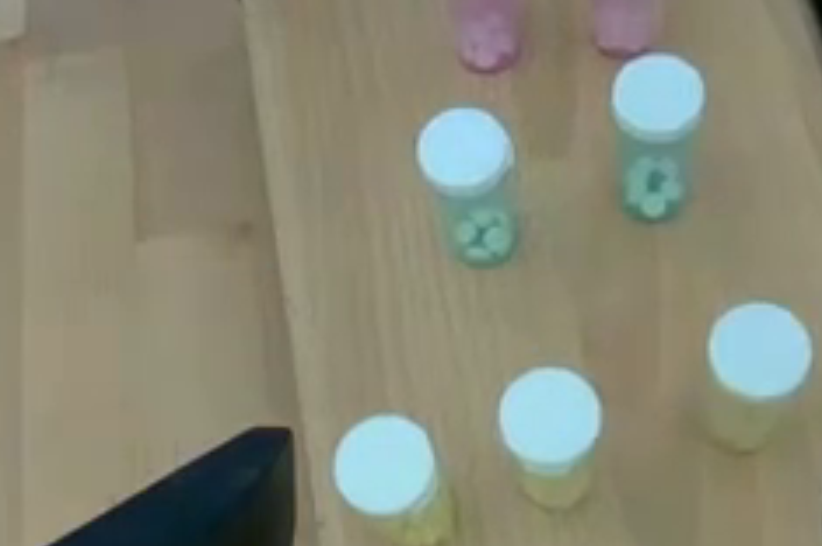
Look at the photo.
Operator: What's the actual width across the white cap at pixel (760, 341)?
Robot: Something like 2.6 centimeters.
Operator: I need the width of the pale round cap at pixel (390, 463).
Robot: Close to 2.7 centimeters.
